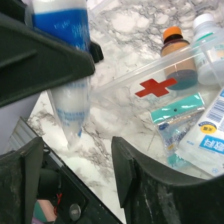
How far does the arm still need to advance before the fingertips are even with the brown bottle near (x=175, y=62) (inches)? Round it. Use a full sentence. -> Only counting the approach direction, the brown bottle near (x=175, y=62) is forward of the fingertip plane by 4 inches.
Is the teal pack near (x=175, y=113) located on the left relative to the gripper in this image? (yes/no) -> no
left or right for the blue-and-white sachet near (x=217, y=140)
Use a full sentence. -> In the photo, the blue-and-white sachet near (x=217, y=140) is found to the right of the gripper.
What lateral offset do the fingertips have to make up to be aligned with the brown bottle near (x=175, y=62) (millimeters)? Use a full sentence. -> Compared with the fingertips, the brown bottle near (x=175, y=62) sits off to the side by 103 millimeters to the right.
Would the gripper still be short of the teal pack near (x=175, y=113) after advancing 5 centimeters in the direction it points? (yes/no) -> yes
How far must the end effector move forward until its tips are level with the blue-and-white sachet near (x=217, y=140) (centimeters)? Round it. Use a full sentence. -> Depth-wise, along the approach, the blue-and-white sachet near (x=217, y=140) lies in front of the fingers by 4 centimeters.
